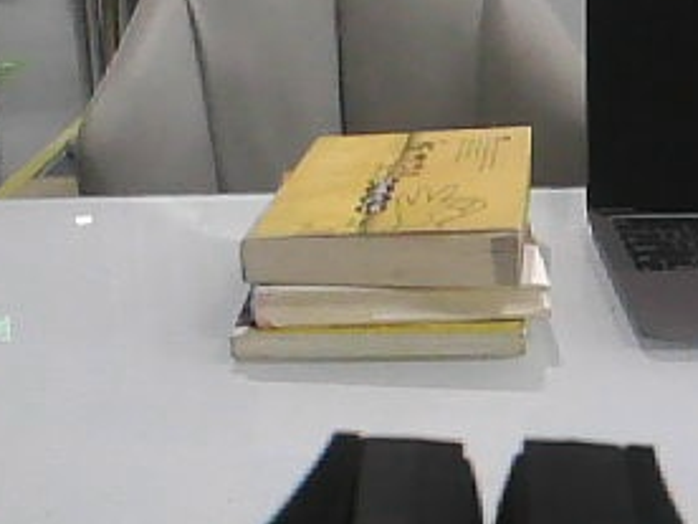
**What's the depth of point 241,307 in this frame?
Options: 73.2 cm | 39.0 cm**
73.2 cm

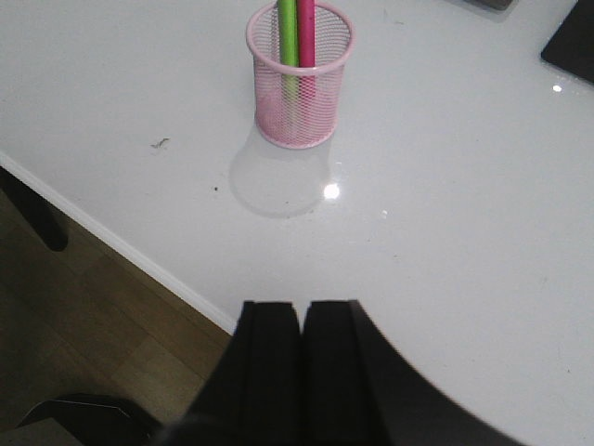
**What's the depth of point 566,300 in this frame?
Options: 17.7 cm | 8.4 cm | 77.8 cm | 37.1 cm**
37.1 cm

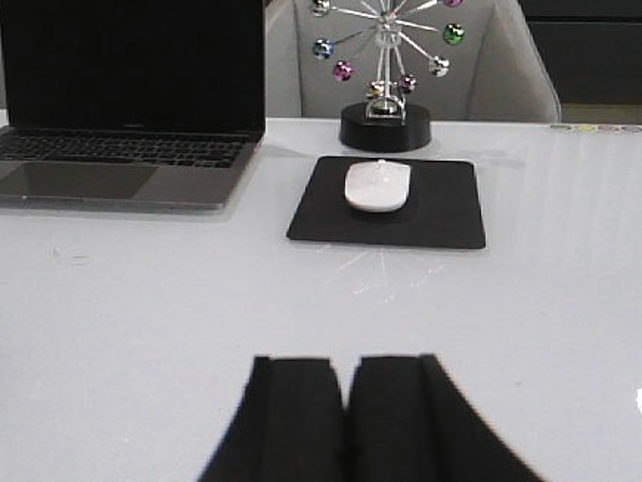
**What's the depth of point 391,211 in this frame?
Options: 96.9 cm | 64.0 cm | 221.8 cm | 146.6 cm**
64.0 cm

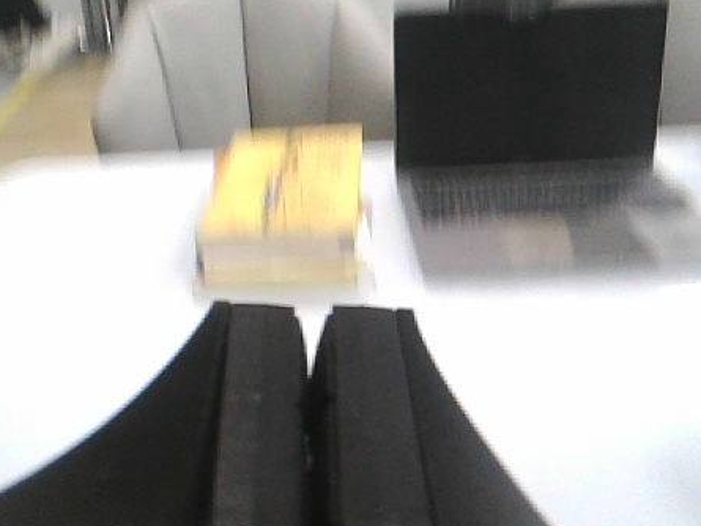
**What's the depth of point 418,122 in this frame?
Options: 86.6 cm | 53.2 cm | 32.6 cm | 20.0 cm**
86.6 cm

